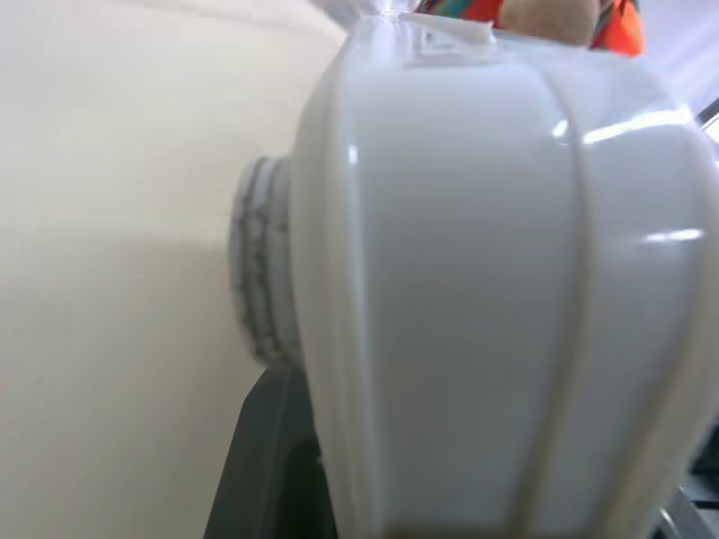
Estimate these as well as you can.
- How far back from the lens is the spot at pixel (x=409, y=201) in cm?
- 4.8 cm
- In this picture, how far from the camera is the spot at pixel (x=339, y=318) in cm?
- 4.7 cm
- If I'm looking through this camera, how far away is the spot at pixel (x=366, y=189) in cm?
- 4.8 cm
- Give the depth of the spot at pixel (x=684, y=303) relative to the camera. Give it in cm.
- 4.8 cm
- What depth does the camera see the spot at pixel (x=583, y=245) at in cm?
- 4.7 cm
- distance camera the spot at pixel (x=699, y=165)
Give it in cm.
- 5.2 cm
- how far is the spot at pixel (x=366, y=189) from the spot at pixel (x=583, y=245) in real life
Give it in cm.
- 2.4 cm
